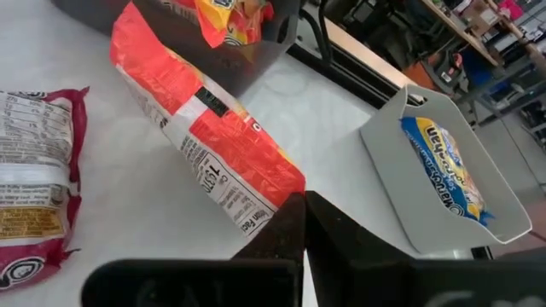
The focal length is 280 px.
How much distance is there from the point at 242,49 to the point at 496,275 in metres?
0.217

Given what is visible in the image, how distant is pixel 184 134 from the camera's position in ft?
0.383

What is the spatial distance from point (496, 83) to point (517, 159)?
1.506 m

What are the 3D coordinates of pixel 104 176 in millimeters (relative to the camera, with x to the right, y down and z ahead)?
(-108, 13, 173)

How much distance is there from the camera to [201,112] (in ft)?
0.382

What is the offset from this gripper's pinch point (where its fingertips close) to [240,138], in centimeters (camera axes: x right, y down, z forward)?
(-2.5, -2.5, 0.5)

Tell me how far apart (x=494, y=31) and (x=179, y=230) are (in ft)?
12.540

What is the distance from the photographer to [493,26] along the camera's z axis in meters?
2.820

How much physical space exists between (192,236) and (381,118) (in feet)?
0.871

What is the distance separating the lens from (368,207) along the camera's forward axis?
0.993ft

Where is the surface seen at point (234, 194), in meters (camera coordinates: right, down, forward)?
(-0.017, 0.016, 0.114)

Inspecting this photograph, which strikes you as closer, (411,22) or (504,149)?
(411,22)

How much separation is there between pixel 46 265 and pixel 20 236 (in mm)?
19

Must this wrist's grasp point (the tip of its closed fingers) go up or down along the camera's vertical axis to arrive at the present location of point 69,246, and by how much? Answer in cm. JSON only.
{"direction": "down", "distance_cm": 3.1}

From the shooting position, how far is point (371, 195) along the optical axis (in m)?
0.316

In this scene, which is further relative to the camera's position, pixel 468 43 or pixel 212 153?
pixel 468 43

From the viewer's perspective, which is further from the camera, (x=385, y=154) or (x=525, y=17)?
(x=525, y=17)

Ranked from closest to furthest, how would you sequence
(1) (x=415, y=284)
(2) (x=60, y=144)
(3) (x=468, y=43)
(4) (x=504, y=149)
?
(1) (x=415, y=284), (2) (x=60, y=144), (3) (x=468, y=43), (4) (x=504, y=149)

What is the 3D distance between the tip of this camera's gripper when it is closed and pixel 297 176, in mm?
10

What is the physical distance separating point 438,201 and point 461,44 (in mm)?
3117

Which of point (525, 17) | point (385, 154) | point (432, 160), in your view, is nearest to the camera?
point (432, 160)

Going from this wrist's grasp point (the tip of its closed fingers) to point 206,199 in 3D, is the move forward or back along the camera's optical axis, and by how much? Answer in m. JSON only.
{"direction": "forward", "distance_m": 0.095}

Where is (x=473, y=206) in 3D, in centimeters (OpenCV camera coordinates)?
(19.7, 5.1, 27.0)

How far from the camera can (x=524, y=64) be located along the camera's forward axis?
261.5 centimetres

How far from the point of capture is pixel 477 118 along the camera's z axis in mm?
3318

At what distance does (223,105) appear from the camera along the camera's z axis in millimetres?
118

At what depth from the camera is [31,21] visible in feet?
0.645
